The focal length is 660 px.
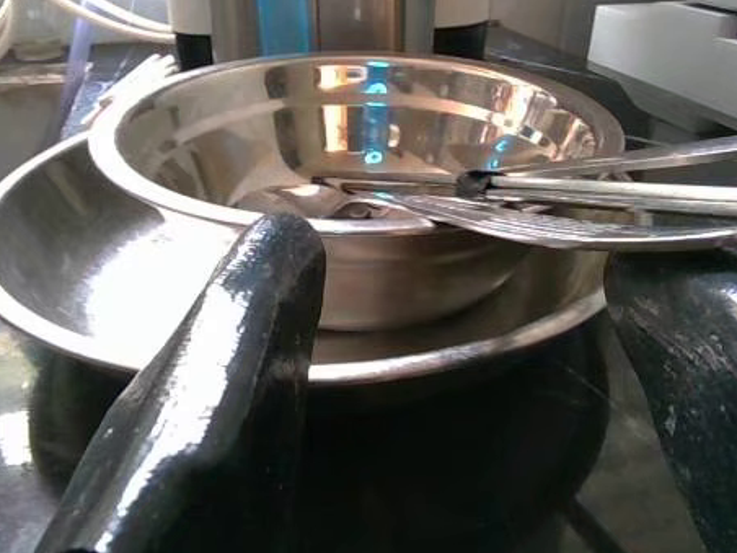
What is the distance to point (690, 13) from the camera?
42.7cm

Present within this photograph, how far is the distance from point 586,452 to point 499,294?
4.6cm

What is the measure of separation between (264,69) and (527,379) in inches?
5.31

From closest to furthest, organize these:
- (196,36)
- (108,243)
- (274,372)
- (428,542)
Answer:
(274,372), (428,542), (108,243), (196,36)

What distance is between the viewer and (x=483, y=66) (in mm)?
216

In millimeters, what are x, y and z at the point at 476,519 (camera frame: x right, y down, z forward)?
(22, 48, 134)

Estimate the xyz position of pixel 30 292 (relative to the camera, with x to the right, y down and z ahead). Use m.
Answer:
(-0.084, 0.004, 0.163)

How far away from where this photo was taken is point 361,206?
0.644 feet

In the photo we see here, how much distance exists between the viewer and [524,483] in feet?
0.463

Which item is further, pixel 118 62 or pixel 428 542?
pixel 118 62

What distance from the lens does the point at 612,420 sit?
15.7 cm

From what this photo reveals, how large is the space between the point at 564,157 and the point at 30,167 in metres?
0.161

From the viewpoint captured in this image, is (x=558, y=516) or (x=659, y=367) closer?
(x=659, y=367)

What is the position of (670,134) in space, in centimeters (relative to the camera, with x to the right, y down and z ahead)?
(15.5, -7.3, 32.7)

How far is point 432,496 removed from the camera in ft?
0.453

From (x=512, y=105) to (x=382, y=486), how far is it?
0.125 m

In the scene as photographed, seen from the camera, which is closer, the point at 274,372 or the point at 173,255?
the point at 274,372

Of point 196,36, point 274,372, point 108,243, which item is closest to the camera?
point 274,372

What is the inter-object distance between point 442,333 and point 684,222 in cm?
8.7

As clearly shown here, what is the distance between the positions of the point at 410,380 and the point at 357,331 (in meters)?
0.035

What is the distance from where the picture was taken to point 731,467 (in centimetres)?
6.6

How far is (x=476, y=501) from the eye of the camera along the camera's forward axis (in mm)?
137

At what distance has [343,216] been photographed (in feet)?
0.644
